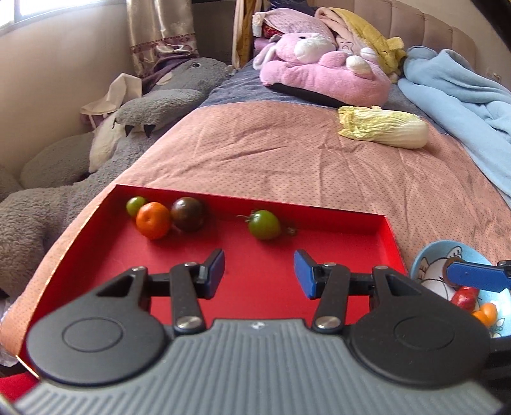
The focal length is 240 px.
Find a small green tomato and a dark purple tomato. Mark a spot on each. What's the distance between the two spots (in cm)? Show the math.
Small green tomato: at (135, 205), depth: about 24.8 cm
Dark purple tomato: at (188, 214), depth: about 23.7 cm
Gap across the image: about 7.1 cm
Depth gap = 24.8 - 23.7 = 1.1 cm
Total distance = sqrt(gap across the image^2 + depth gap^2) = sqrt(7.1^2 + 1.1^2) = 7.2 cm
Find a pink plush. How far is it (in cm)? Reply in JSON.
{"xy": [323, 70], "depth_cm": 52.0}
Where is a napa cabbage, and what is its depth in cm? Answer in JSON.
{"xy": [383, 129], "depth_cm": 42.2}
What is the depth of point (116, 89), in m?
0.86
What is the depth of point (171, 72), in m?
1.07
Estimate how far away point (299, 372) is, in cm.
4.2
